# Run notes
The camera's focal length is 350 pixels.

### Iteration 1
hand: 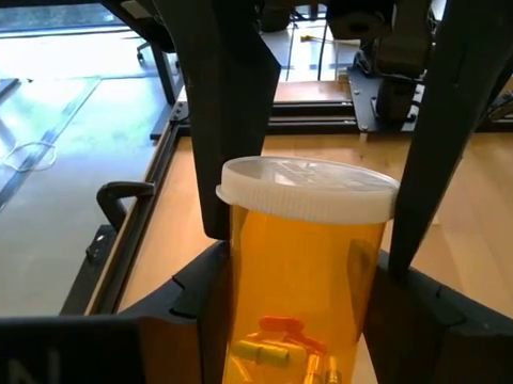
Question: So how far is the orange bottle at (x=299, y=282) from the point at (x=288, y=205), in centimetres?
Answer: ~1.9 centimetres.

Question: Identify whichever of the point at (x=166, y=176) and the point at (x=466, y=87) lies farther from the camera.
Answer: The point at (x=166, y=176).

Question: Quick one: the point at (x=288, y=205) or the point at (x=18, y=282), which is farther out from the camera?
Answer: The point at (x=18, y=282).


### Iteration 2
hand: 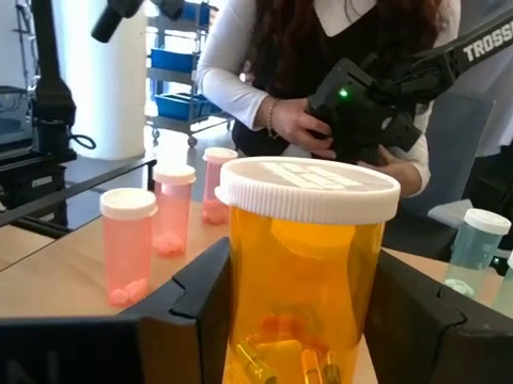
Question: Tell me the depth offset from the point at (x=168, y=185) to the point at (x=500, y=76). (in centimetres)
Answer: ~120.2 centimetres.

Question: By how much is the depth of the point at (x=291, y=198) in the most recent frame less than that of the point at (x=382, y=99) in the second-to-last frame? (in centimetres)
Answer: 50.0 centimetres.


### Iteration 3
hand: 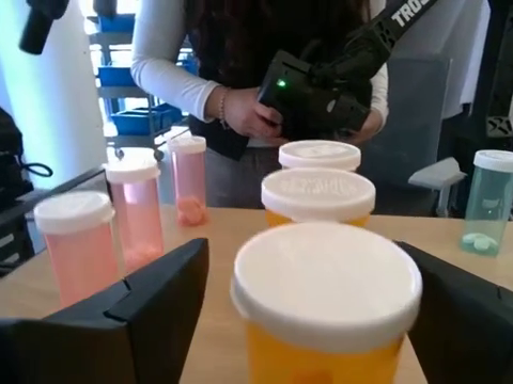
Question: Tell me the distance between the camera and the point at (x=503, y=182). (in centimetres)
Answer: ~20.6 centimetres.

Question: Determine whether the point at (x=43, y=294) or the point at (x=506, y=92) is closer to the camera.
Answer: The point at (x=43, y=294).

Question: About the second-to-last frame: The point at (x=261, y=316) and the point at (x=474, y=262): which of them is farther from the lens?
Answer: The point at (x=474, y=262).

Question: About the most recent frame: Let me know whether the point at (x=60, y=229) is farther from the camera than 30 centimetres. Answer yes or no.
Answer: No.

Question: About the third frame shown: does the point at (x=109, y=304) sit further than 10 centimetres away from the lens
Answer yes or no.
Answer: No.

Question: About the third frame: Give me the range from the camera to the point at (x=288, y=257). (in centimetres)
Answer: ~8.4 centimetres.

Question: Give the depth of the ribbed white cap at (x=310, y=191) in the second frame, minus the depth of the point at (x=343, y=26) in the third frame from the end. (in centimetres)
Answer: -7.1 centimetres.

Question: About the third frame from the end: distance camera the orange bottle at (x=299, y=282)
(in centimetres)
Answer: ~7.9 centimetres.

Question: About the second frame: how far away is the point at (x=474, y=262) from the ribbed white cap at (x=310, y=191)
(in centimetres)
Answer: ~23.0 centimetres.

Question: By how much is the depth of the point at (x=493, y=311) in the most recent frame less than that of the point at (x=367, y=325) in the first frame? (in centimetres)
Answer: 2.7 centimetres.

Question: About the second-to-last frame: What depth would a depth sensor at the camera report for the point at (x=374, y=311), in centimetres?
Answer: ~8.3 centimetres.

